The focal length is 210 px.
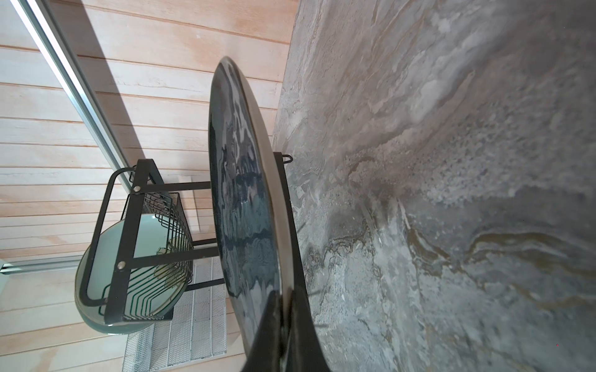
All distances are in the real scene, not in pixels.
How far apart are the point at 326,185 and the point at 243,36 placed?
30.9cm

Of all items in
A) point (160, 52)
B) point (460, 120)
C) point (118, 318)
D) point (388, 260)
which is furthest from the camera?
point (160, 52)

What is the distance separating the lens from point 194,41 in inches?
14.81

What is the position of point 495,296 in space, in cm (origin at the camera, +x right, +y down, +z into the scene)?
(9.9, 4.9, 9.6)

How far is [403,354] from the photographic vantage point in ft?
0.49

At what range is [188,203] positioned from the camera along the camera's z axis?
73.8cm

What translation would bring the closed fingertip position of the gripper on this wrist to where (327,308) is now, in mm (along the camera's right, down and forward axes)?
(56, 98, 167)

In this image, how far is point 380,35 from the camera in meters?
0.16

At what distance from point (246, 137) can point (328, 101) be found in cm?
17.8

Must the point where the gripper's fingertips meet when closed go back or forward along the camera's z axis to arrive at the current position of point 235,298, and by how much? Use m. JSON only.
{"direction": "forward", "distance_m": 0.076}

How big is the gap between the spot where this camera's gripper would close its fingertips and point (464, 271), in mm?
98

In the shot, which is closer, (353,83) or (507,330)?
(507,330)

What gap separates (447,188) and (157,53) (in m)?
0.47

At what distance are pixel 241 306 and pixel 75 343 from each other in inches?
39.41

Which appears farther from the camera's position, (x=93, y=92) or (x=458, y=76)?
(x=93, y=92)

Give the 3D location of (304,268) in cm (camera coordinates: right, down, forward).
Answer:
(3.4, 12.8, 33.2)

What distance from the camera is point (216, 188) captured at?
183 millimetres

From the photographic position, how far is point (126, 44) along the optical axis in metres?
0.36

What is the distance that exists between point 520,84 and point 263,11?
1.257 feet

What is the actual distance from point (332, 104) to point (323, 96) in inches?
1.04

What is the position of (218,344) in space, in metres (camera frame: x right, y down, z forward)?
(-0.220, 0.519, 0.710)

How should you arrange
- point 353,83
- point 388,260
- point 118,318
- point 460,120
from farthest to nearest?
point 118,318 → point 353,83 → point 388,260 → point 460,120

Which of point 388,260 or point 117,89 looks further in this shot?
point 117,89

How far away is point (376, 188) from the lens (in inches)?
6.77

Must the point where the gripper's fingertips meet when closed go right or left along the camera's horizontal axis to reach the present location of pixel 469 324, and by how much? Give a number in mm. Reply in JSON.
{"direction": "right", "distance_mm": 97}

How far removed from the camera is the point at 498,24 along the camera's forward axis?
0.09 m

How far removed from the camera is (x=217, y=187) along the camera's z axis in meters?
0.18
